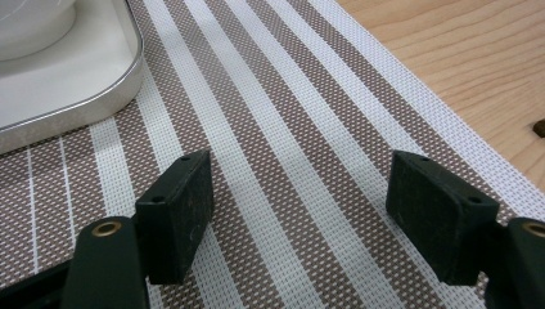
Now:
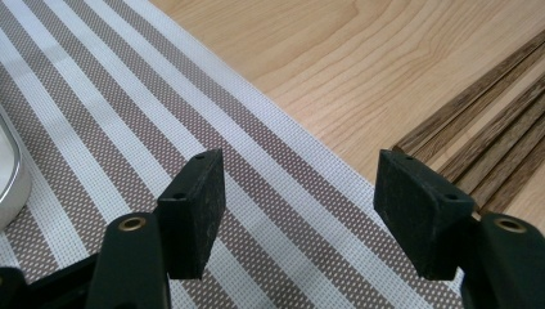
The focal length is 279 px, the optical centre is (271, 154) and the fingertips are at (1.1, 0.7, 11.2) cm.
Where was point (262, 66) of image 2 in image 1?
[382, 16]
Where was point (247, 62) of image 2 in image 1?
[365, 10]
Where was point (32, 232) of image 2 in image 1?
[137, 123]
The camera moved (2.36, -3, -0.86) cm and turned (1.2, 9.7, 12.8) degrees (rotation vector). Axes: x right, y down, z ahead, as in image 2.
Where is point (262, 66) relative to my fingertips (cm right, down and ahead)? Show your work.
In image 1: (382, 16)
Lens distortion: small
Without the rotation = (382, 16) rotated by (-1.2, -9.7, -12.8) degrees = (299, 14)
Parallax in y = 14 - 66 = -52 px
Pixels from centre = 14 - 154 = -140 px
Depth = (focal length * move down - pixels from centre * move ahead) / parallax = (279 * (-3) - (-140) * (-0.86)) / (-52) = (-837 - 120.4) / (-52) = -957.4 / (-52) = 18.4 cm
Right of the camera = (x - centre x) * depth / focal length = (262 - 271) * 18.4 / 279 = -0.6 cm
Down from the camera = (y - centre y) * depth / focal length = (66 - 154) * 18.4 / 279 = -5.8 cm
From the fingertips = (right, down, depth) - fingertips = (-0.6, -5.8, 18.4) - (1.1, 0.7, 11.2) = (-1.7, -6.5, 7.2) cm
If I closed now, would that point be between the fingertips? no
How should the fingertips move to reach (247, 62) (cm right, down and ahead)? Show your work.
In image 1: (365, 10)
Lens distortion: small
Without the rotation = (365, 10) rotated by (-1.2, -9.7, -12.8) degrees = (283, 10)
Parallax in y = 10 - 62 = -52 px
Pixels from centre = 10 - 154 = -144 px
Depth = (focal length * move down - pixels from centre * move ahead) / parallax = (279 * (-3) - (-144) * (-0.86)) / (-52) = (-837 - 123.84) / (-52) = -960.84 / (-52) = 18.5 cm
Right of the camera = (x - centre x) * depth / focal length = (247 - 271) * 18.5 / 279 = -1.6 cm
Down from the camera = (y - centre y) * depth / focal length = (62 - 154) * 18.5 / 279 = -6.1 cm
From the fingertips = (right, down, depth) - fingertips = (-1.6, -6.1, 18.5) - (1.1, 0.7, 11.2) = (-2.7, -6.8, 7.3) cm
If I closed now, would that point be between the fingertips? no
